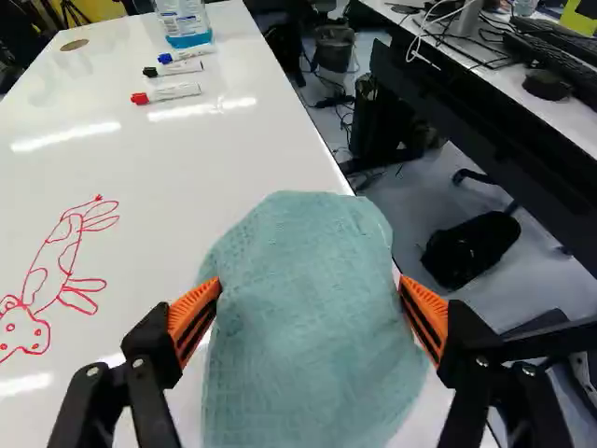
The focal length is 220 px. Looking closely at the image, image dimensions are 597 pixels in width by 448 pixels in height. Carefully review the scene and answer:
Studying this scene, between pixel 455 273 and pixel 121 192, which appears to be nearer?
pixel 121 192

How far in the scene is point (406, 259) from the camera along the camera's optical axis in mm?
1084

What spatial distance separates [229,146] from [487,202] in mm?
1485

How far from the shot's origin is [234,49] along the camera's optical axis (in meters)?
0.53

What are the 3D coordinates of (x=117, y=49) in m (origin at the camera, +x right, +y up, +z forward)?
(-0.487, 0.472, 0.547)

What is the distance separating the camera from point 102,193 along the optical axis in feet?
0.94

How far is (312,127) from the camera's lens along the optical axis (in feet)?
1.17

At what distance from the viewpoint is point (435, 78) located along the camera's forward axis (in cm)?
57.0

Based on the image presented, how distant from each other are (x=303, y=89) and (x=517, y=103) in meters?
1.93

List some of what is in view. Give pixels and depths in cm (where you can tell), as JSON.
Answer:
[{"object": "bottle", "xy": [187, 21], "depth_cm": 49.4}, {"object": "green towel", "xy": [308, 317]}, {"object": "white desk", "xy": [252, 149], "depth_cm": 33.0}, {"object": "red animal drawing", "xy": [58, 271], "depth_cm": 22.8}]

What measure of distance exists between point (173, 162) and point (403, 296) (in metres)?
0.34

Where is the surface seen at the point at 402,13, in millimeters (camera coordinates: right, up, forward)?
(288, 667, 657)

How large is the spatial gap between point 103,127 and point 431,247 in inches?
44.02

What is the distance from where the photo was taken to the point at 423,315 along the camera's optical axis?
0.455ft

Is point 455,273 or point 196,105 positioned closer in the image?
point 196,105

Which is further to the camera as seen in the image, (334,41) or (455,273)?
(334,41)

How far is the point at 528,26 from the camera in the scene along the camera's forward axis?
0.56 meters

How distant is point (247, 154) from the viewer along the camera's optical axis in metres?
0.32
